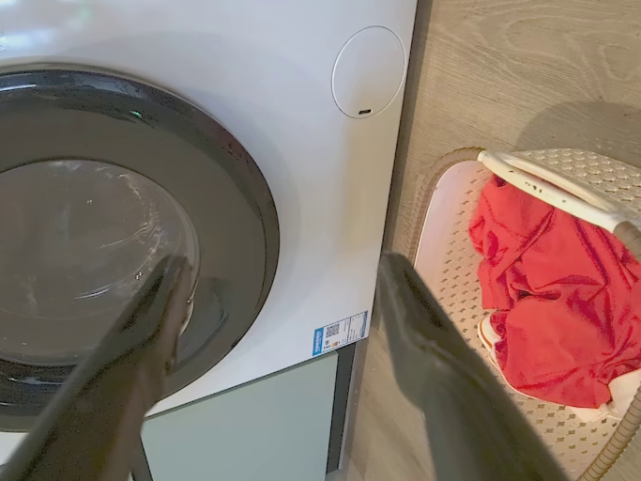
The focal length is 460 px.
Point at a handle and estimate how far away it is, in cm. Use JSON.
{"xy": [525, 172], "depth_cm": 33.6}
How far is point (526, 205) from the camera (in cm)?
41.1
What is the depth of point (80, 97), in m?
0.430
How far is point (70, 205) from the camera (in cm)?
53.0
